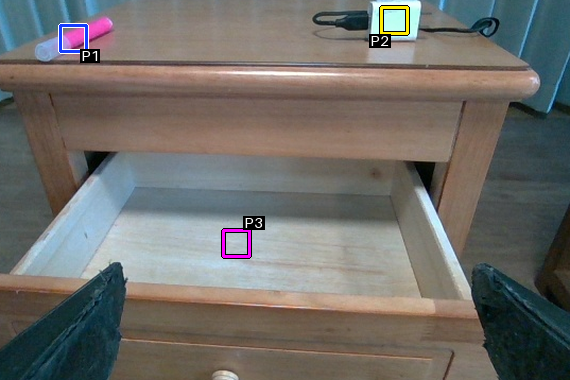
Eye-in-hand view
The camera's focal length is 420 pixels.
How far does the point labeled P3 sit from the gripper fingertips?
35.6 centimetres
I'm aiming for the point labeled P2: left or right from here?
Right
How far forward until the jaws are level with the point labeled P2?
35.8 centimetres
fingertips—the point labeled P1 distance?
40.4 centimetres
